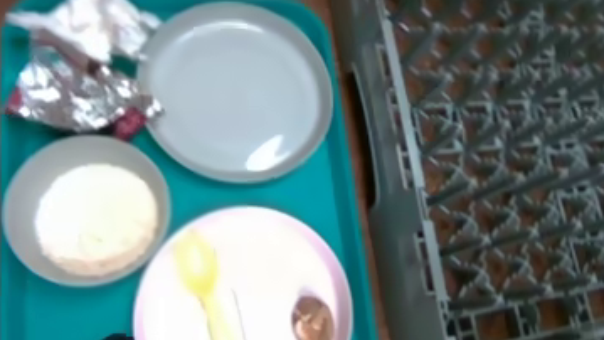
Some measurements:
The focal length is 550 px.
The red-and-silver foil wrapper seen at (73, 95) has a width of 6.0 cm.
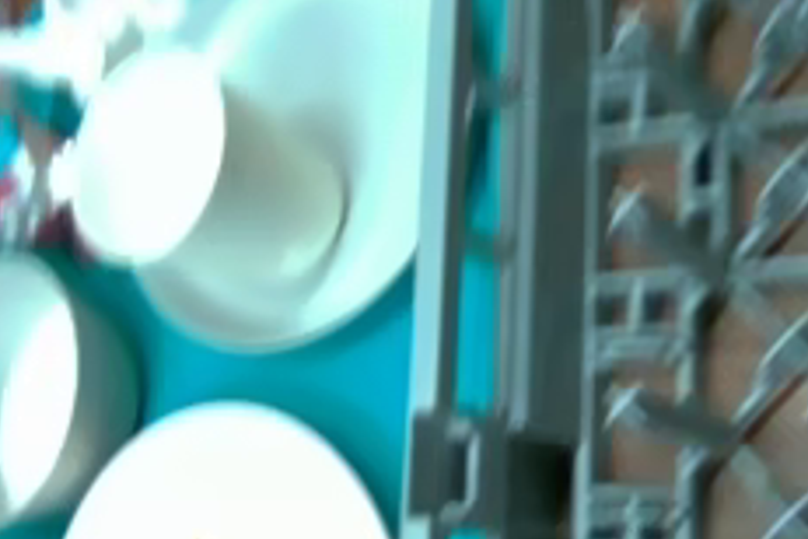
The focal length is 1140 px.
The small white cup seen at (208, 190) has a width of 6.5 cm.
